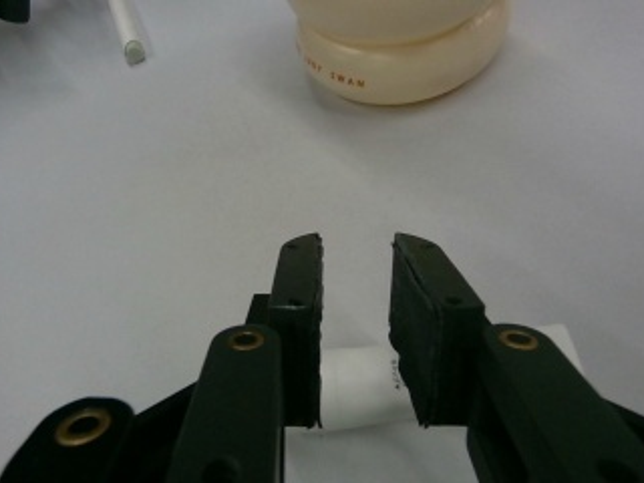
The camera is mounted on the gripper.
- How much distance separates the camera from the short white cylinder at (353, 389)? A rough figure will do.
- 133 mm
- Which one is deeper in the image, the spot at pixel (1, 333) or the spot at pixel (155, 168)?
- the spot at pixel (155, 168)
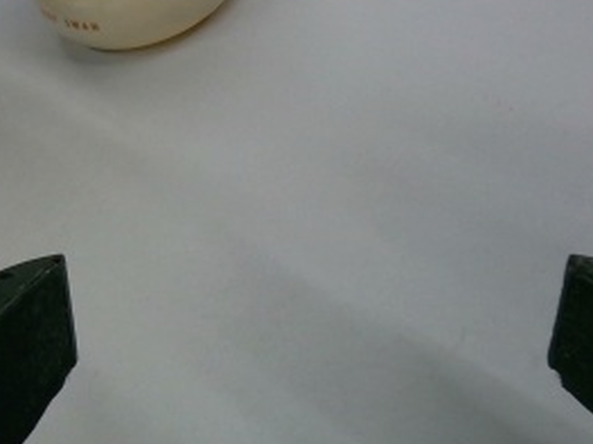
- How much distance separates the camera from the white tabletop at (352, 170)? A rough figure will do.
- 171 mm
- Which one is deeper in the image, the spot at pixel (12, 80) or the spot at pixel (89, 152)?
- the spot at pixel (12, 80)
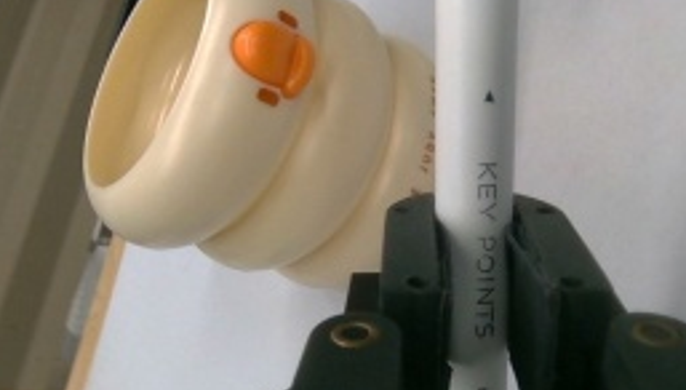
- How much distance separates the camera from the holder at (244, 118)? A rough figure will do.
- 155 mm
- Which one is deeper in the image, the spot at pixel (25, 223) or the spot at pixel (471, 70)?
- the spot at pixel (25, 223)
